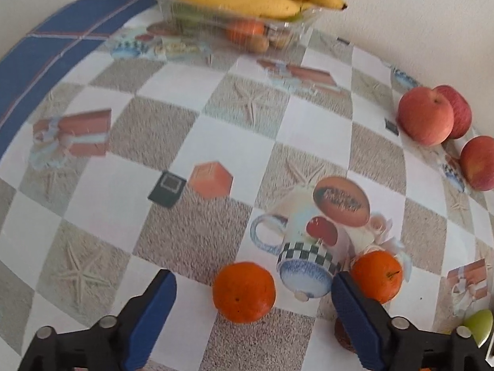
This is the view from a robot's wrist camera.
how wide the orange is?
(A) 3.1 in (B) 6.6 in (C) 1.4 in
C
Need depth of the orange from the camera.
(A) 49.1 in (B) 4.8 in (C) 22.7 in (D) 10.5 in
B
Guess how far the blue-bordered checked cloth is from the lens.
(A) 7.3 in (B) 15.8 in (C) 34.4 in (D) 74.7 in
A
